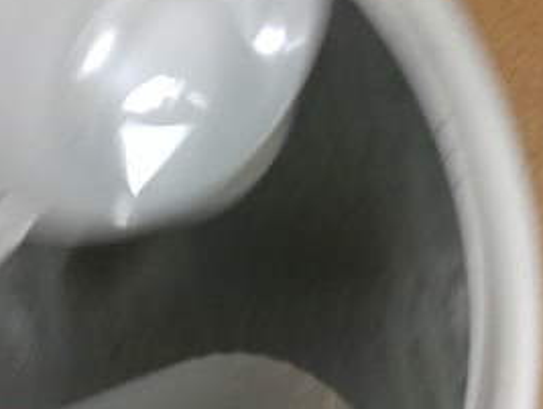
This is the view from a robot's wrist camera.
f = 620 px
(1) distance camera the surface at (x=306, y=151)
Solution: about 184 mm
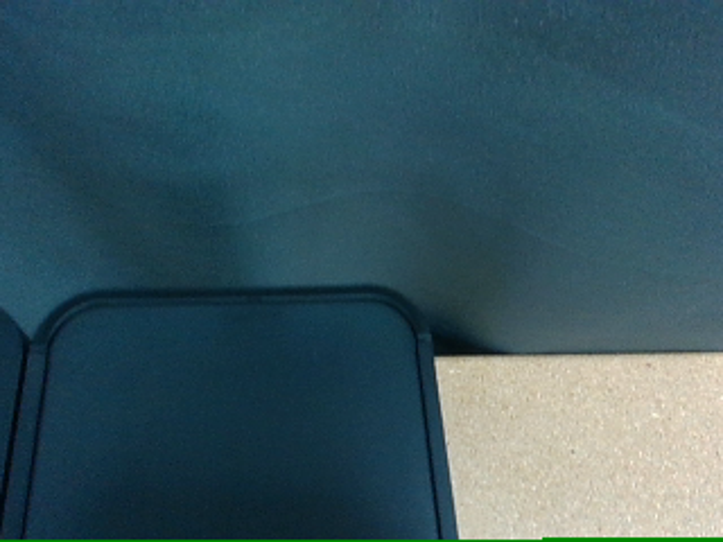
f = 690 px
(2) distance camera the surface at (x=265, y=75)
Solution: about 275 mm
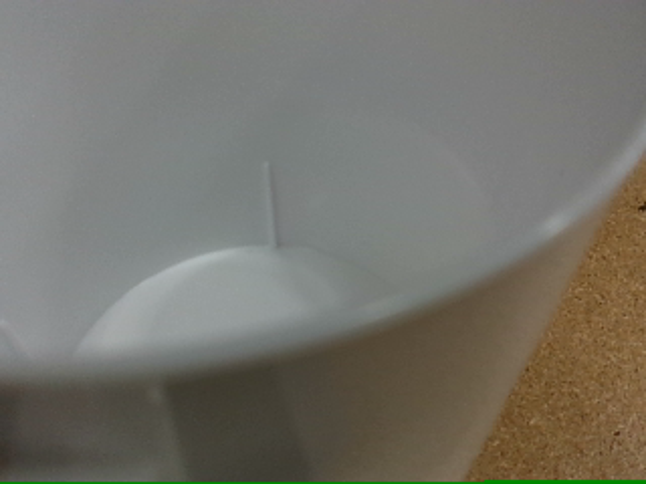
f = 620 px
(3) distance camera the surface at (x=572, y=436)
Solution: about 232 mm
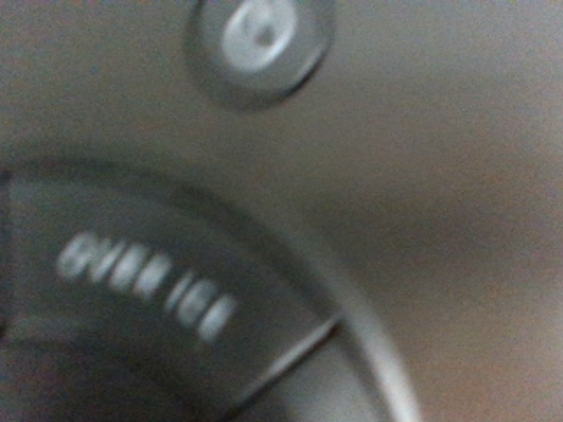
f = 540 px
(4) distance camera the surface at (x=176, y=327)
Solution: about 46 mm
